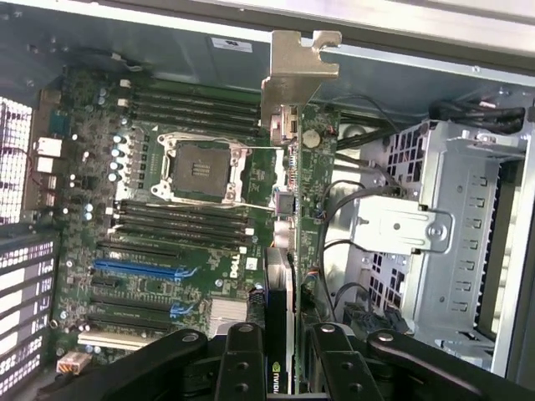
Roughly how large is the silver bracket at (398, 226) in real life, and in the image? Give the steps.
True span: about 8.5 cm
Edge pixels: (357, 221), (450, 234)
Apparent span = sqrt((450 - 357)^2 + (234 - 221)^2) = 94 px
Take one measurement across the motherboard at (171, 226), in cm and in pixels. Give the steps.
True span: about 28.8 cm
Edge pixels: (54, 206), (315, 252)
Apparent span = sqrt((315 - 54)^2 + (252 - 206)^2) = 265 px
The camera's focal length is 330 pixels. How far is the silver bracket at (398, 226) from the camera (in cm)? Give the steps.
Depth = focal length * true span / apparent span = 330 * 8.5 / 94 = 29.8 cm
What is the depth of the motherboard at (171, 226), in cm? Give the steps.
Depth = focal length * true span / apparent span = 330 * 28.8 / 265 = 35.9 cm
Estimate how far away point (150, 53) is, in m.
0.29
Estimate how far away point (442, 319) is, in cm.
29.3
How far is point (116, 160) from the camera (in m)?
0.36
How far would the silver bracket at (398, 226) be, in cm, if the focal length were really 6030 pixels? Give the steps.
Depth = focal length * true span / apparent span = 6030 * 8.5 / 94 = 545.3 cm
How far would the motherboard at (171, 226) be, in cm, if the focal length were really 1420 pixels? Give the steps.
Depth = focal length * true span / apparent span = 1420 * 28.8 / 265 = 154.3 cm
